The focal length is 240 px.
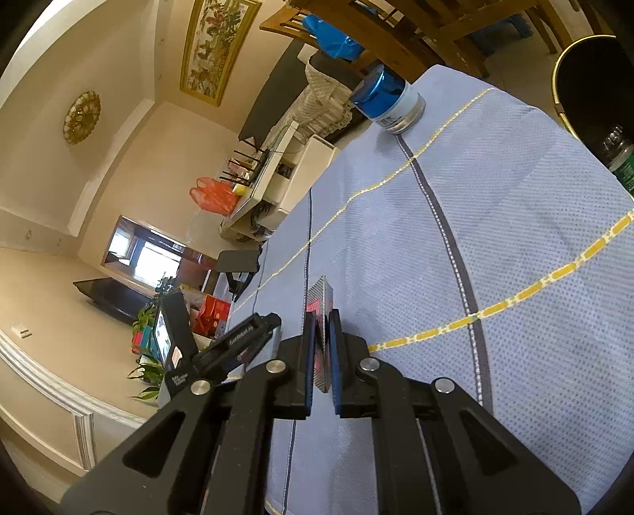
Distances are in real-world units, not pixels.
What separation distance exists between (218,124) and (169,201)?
4.678ft

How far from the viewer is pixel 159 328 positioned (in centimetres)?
21.4

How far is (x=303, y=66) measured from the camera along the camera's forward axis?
168.6 centimetres

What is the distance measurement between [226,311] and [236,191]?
106.7cm

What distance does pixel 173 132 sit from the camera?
2864 mm

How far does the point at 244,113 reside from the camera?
2.838 metres

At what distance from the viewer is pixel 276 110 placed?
236.9 centimetres

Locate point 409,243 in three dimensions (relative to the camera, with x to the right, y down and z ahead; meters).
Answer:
(0.063, -0.009, 0.165)

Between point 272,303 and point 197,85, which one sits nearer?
point 272,303

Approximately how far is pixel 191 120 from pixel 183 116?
0.172m

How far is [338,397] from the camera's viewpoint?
6.3cm

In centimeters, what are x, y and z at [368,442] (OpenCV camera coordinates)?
(3.0, 11.4, 11.4)

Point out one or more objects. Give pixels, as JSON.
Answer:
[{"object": "gold-framed painting", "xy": [216, 47]}, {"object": "round gold wall ornament", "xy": [82, 117]}]

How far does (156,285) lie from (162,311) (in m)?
3.520

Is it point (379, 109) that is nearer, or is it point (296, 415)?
point (296, 415)

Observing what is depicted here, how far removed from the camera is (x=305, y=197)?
38.8 centimetres

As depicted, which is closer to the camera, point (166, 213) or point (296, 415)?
point (296, 415)

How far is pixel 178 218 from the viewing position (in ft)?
9.733
